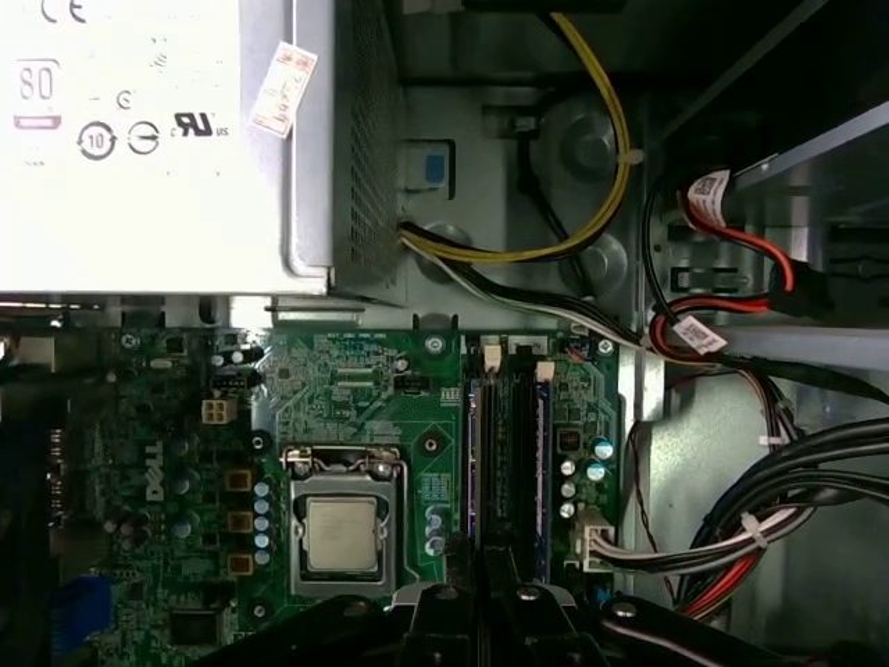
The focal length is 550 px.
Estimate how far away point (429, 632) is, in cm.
9.1
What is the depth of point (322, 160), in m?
0.093
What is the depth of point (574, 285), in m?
0.242
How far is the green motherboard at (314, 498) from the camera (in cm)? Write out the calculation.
Real span ≈ 23.8 cm
Endpoints: (70, 498), (617, 498)
Span in pixels = 617 − 70 = 547 px
Distance = focal length × real span ÷ span in pixels = 550 × 23.8 ÷ 547 = 23.9 cm
